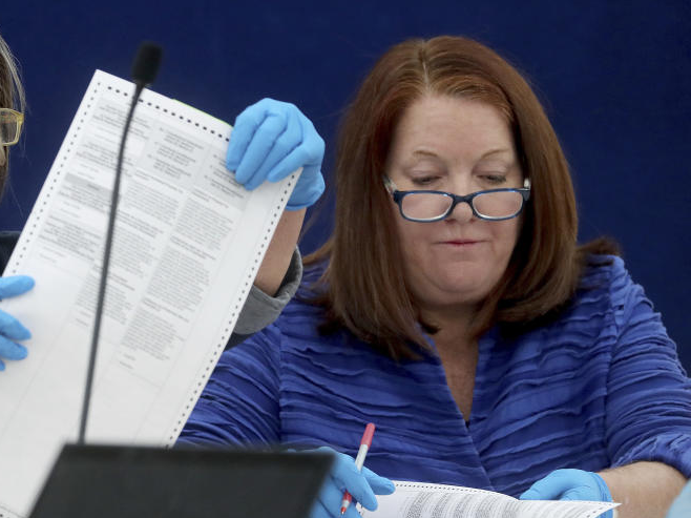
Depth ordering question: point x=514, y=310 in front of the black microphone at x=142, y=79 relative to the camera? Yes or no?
No.
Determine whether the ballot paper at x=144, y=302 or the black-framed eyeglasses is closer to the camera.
The ballot paper is closest.
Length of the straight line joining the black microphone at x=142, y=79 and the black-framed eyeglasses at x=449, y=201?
It comes to 0.65 metres.
